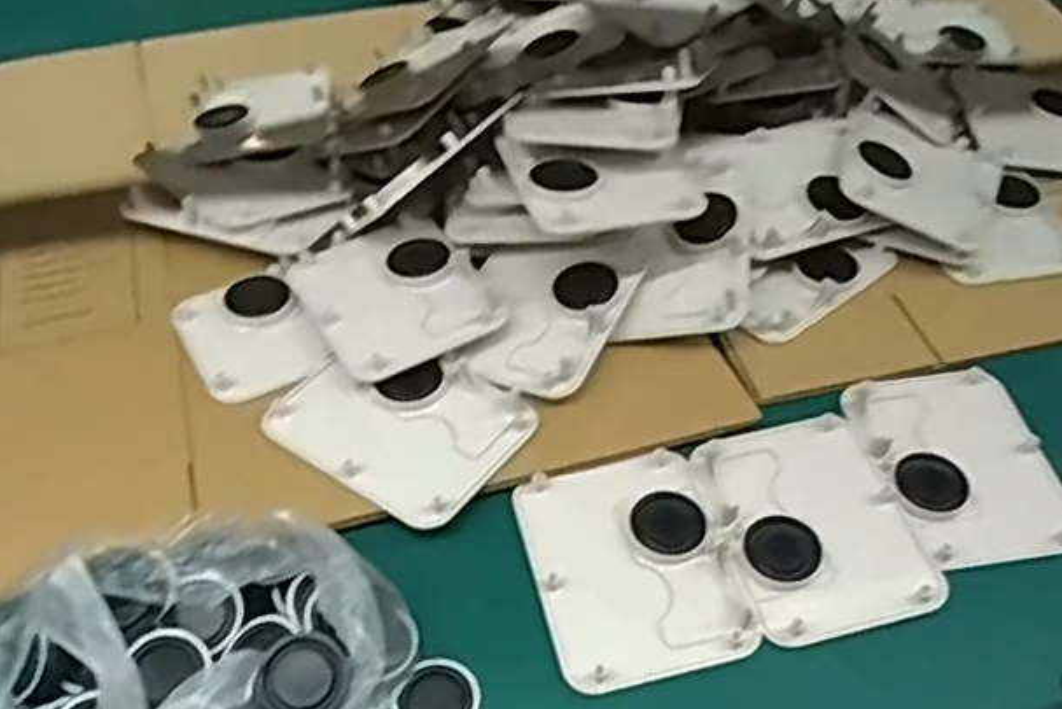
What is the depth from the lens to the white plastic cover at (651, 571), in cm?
48.7
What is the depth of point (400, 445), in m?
0.52
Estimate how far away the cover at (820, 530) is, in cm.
50.7
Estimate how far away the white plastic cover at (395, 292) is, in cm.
57.9
